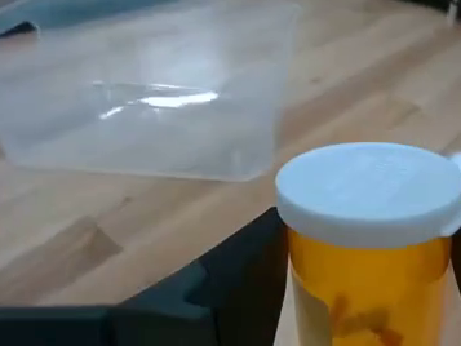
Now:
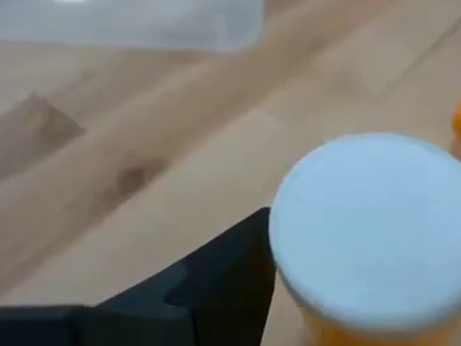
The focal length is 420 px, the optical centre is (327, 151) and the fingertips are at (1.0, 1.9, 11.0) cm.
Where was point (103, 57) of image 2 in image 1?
[142, 184]
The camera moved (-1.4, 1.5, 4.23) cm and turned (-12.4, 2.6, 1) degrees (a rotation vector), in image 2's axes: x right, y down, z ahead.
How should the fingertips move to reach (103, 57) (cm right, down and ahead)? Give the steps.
In image 1: (142, 184)
Lens distortion: small
Without the rotation = (142, 184) rotated by (12.4, -2.6, -1) degrees = (117, 96)
Parallax in y = 96 - 57 = 39 px
Pixels from centre = 96 - 151 = -55 px
Depth = (focal length × move down - pixels from centre × move ahead) / parallax = (420 × 1.5 - (-55) × 4.23) / 39 = (630 - (-232.65)) / 39 = 862.65 / 39 = 22.1 cm
Right of the camera = (x - centre x) × depth / focal length = (103 - 327) × 22.1 / 420 = -11.8 cm
Down from the camera = (y - centre y) × depth / focal length = (57 - 151) × 22.1 / 420 = -4.9 cm
From the fingertips = (right, down, depth) - fingertips = (-11.8, -4.9, 22.1) - (1.0, 1.9, 11.0) = (-12.8, -6.8, 11.1) cm
Between the fingers? no
